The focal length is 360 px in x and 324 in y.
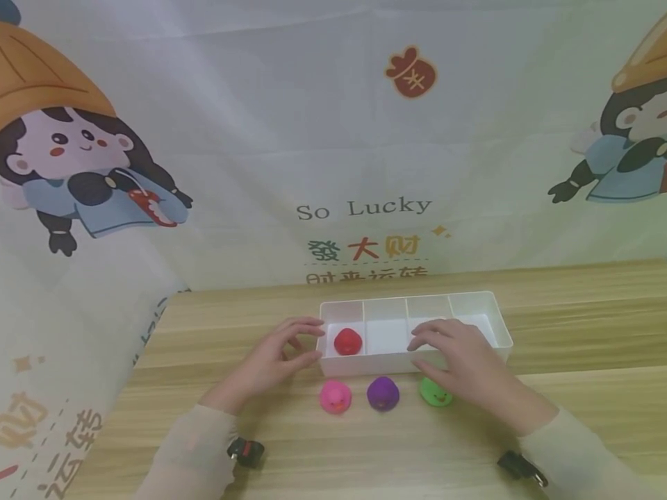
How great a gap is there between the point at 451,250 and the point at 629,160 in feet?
0.998

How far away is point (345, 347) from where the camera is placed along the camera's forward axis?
1.890 feet

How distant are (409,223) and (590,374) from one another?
36.2 cm

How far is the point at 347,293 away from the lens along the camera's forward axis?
71.5 cm

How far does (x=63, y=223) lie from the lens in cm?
59.2

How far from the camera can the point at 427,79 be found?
0.421 meters

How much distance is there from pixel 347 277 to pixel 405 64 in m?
0.446

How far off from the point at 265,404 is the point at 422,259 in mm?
383

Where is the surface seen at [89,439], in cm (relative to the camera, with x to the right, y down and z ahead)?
(-35.8, 31.1, 55.9)

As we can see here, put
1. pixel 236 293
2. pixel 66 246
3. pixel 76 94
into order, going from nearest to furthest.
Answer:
pixel 76 94 → pixel 66 246 → pixel 236 293

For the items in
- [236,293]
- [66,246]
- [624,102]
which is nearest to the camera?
[624,102]

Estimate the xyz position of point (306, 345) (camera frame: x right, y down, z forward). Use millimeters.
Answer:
(-42, 174, 589)

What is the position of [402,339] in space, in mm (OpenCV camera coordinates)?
(109, 158, 560)

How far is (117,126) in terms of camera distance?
0.518m

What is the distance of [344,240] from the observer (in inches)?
24.94

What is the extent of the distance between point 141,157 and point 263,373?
38.9 cm

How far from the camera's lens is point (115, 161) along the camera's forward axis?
0.574 metres

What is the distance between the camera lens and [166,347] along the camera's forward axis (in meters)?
0.701

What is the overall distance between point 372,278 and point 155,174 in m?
0.431

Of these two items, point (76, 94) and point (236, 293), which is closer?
point (76, 94)

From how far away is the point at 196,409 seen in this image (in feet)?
1.453

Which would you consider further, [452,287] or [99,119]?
[452,287]
